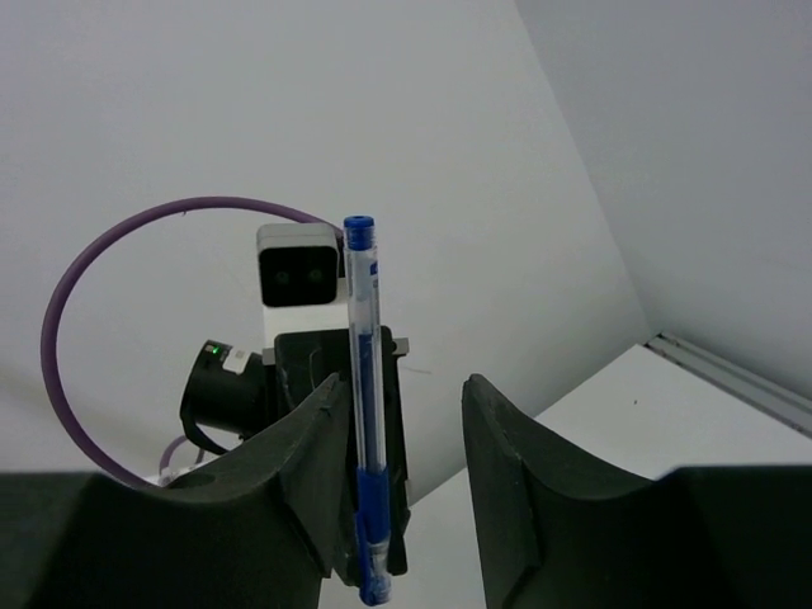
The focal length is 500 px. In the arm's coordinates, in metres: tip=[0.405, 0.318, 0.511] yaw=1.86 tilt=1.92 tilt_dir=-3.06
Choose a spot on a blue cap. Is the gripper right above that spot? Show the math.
Blue cap: pixel (359, 227)
Going straight down, the gripper lands at: (405, 383)
Gap right in the image: about 0.013 m (measured parallel to the ground, though from here the point appears left of the landing spot)
Gap up in the image: about -0.004 m
Image right, in the arm's axes = (cos(yaw), sin(yaw)) = (cos(1.86), sin(1.86)) = (-0.285, 0.958)
Image up, in the arm's axes = (-sin(yaw), cos(yaw)) = (-0.958, -0.285)
Move = gap right * image right + gap up * image up = 0.013 * (-0.285, 0.958) + (-0.004) * (-0.958, -0.285) = (0.000, 0.014) m
Target = tip + move = (0.405, 0.318) + (0.000, 0.014) = (0.405, 0.332) m
Length of the move = sqrt(0.000^2 + 0.014^2) = 0.014 m
Lined up (within 0.02 m)? 0.014 < 0.02, so yes
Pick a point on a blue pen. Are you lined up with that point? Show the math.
Blue pen: pixel (373, 525)
Going straight down, the gripper lands at: (405, 383)
Gap right in the image: about -0.037 m
Gap up in the image: about -0.005 m
Image right, in the arm's axes = (cos(yaw), sin(yaw)) = (cos(1.86), sin(1.86)) = (-0.285, 0.958)
Image up, in the arm's axes = (-sin(yaw), cos(yaw)) = (-0.958, -0.285)
Move = gap right * image right + gap up * image up = -0.037 * (-0.285, 0.958) + (-0.005) * (-0.958, -0.285) = (0.015, -0.034) m
Target = tip + move = (0.405, 0.318) + (0.015, -0.034) = (0.420, 0.284) m
Length of the move = sqrt(0.015^2 + (-0.034)^2) = 0.037 m
Lined up (within 0.02 m)? 0.037 >= 0.02, so no
